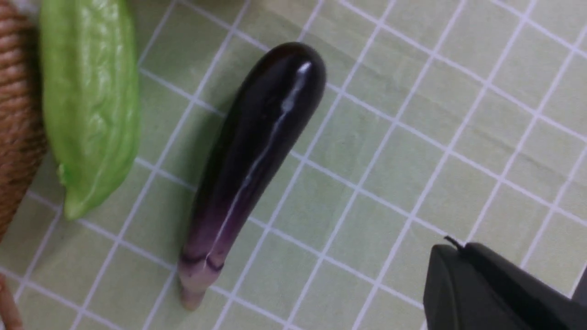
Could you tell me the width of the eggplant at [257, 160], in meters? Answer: 0.037
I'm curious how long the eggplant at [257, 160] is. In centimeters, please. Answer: 14.6
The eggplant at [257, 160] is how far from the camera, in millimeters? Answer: 224
